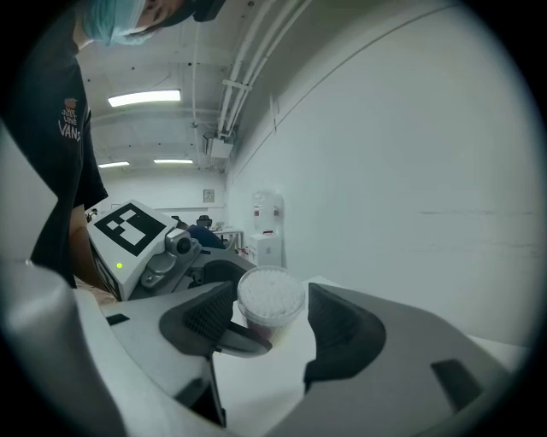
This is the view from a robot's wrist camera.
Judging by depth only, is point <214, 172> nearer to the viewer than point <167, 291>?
No
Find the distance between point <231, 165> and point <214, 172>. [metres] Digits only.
1.22
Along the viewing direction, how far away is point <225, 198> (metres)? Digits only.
4.64
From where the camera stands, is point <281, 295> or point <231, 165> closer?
point <281, 295>
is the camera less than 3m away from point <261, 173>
Yes
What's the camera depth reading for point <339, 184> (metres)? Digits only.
0.73
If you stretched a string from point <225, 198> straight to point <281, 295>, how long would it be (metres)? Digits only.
4.93
